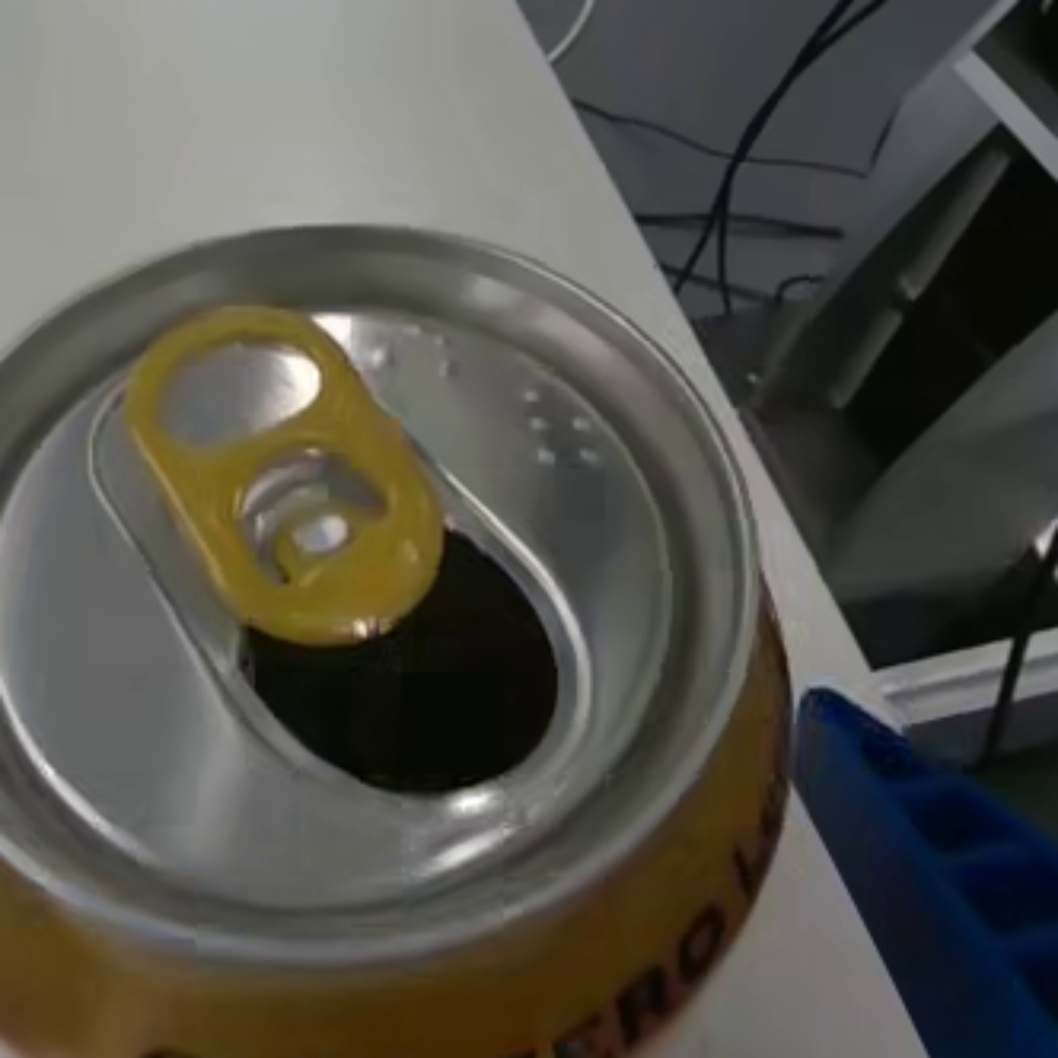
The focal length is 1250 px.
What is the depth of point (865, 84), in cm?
153.3
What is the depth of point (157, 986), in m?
0.07
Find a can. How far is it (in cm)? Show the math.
Position in the image: (336, 750)
Endpoints: (0, 365), (665, 1030)
Apparent size = √((665 - 0)² + (1030 - 365)²) = 940 px
True size ≈ 6.1 cm
Distance from the camera = focal length · true size / apparent size = 1250 · 6.1 / 940 = 8.1 cm
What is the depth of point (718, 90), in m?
1.53
